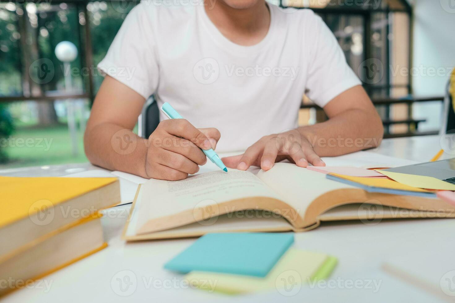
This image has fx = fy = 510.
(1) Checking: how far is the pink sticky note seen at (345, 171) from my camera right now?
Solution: 45.5cm
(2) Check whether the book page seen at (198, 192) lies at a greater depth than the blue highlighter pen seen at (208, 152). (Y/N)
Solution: N
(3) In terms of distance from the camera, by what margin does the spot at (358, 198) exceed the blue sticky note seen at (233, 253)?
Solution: 6.1cm
